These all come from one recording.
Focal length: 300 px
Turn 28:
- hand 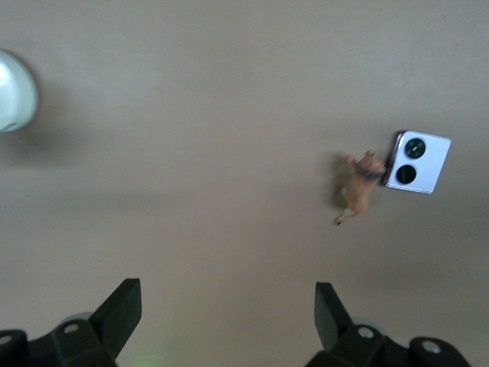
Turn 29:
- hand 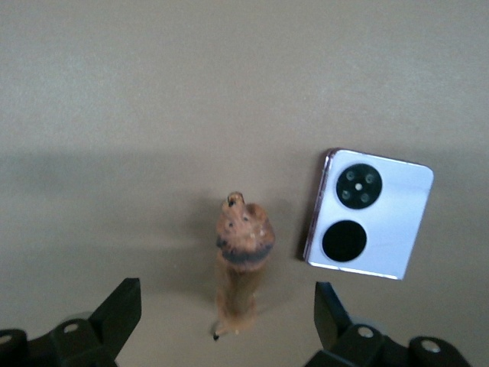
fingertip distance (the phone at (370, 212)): 0.110 meters
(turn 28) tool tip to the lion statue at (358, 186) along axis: 0.247 meters
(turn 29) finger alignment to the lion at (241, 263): right by 0.008 meters / up by 0.024 meters
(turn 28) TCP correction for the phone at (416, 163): right by 0.259 meters / up by 0.073 meters
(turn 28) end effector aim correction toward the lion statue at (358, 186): right by 0.163 meters / up by 0.042 meters
